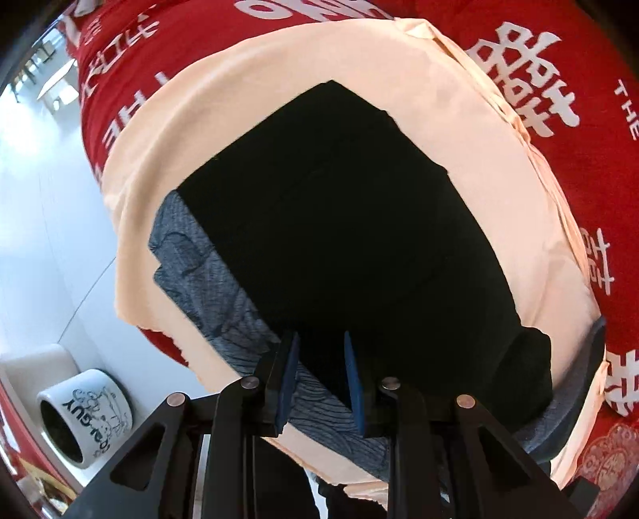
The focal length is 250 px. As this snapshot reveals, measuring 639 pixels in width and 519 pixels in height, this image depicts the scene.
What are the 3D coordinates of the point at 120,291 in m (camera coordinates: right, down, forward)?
(-0.127, 0.013, 0.118)

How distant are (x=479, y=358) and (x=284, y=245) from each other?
174mm

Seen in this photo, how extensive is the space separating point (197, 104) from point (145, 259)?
119mm

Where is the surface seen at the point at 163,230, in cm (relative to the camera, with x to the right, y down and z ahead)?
(-9.6, -2.4, 12.7)

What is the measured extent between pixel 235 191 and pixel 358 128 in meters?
0.09

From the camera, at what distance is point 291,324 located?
0.440 feet

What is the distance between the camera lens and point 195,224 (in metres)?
0.13

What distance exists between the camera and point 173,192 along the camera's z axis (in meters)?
0.13

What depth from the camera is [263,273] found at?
0.436ft

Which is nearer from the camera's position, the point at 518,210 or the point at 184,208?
the point at 184,208

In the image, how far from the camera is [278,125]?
141 millimetres

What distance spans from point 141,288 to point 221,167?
91 millimetres

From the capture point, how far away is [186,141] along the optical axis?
0.13m

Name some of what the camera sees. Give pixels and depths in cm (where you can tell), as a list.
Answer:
- peach sheet [224,132]: 13.5 cm
- white floor [48,224]
- red cloth [599,168]

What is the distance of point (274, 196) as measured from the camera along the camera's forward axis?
0.448ft

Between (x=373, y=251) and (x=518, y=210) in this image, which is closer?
(x=373, y=251)

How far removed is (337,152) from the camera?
0.14m
